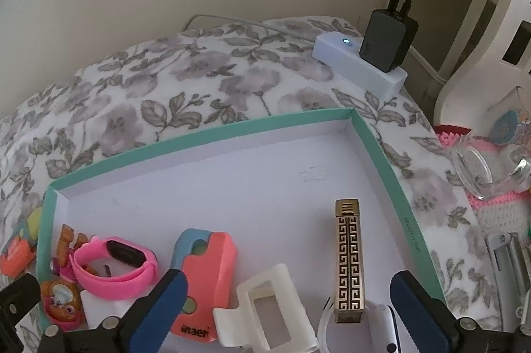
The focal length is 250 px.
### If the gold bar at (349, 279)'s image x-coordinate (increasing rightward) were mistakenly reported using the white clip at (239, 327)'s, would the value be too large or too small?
Too small

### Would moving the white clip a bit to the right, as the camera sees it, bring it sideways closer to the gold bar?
Yes

